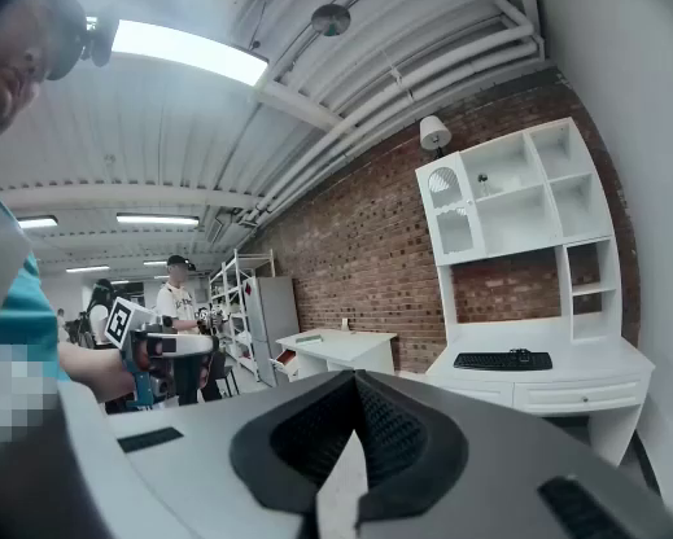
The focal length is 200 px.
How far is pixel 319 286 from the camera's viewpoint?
7.858ft

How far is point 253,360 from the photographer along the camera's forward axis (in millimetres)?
2585

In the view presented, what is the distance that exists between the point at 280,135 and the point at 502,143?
1986mm

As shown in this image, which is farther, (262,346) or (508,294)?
(262,346)

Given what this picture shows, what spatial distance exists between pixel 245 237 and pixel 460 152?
3860 millimetres

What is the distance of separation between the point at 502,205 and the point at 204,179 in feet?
10.488

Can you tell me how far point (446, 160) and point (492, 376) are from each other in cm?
116.8

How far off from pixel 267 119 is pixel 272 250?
78.32 inches

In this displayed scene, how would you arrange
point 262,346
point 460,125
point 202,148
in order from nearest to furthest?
point 460,125 → point 202,148 → point 262,346

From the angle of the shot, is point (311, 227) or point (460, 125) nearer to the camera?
point (460, 125)

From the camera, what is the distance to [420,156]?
4.608 feet

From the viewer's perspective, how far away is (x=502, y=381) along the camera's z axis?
1.792 feet

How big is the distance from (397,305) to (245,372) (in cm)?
288.0

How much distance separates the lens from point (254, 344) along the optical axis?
2555 millimetres

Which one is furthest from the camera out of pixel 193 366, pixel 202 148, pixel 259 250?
pixel 259 250

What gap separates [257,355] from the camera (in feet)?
8.312

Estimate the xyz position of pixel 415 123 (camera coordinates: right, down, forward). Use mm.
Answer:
(651, -1273, 1407)

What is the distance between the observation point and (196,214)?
3140 mm

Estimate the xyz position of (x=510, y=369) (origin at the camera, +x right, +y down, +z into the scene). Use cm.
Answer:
(72.4, 41.5, 57.7)

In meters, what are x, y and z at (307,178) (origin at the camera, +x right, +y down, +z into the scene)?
(-0.323, -1.010, 2.077)

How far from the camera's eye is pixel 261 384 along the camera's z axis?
8.212ft

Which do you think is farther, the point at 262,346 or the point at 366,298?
the point at 262,346

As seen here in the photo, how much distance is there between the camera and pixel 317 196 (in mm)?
2353
